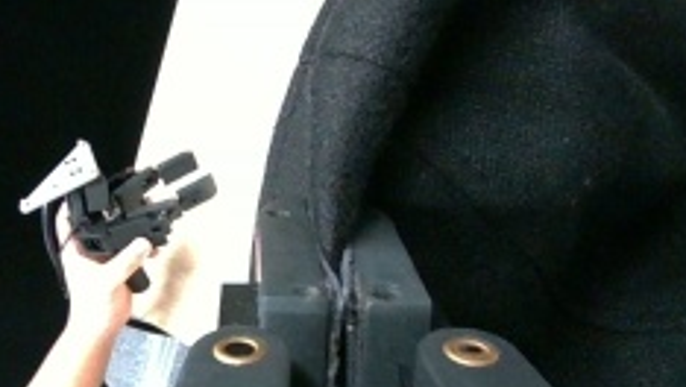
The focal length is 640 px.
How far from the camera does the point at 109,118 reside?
4.525ft

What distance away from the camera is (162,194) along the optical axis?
64.4 centimetres

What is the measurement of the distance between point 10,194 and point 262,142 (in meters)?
0.89

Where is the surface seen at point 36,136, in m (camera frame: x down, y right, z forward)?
(-0.121, -0.645, 1.276)

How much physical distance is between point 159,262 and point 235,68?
0.23 m

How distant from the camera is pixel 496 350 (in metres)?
0.08

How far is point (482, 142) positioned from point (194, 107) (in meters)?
0.61

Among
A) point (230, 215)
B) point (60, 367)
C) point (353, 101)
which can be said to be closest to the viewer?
point (353, 101)

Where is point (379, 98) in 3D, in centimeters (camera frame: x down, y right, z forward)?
(-1.5, 0.5, 10.3)

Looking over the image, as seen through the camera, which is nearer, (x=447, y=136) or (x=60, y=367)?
(x=447, y=136)

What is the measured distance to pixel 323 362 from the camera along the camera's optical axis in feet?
0.28

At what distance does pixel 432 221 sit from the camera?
0.471 ft

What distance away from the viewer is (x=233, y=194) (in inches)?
25.13

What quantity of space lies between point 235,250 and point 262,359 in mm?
555

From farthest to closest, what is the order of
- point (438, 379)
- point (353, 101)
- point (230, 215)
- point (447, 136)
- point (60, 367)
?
point (230, 215) → point (60, 367) → point (447, 136) → point (353, 101) → point (438, 379)

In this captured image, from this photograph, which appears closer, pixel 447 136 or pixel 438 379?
pixel 438 379

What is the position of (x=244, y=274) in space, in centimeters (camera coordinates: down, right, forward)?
(7.7, -9.5, 60.3)

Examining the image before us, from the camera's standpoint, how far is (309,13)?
61.8 centimetres

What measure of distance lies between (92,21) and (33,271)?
559mm

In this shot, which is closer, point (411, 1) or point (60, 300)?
point (411, 1)

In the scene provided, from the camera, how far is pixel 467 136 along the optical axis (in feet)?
0.46

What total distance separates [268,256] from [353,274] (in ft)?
0.04

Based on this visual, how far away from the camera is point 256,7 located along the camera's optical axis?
2.205ft
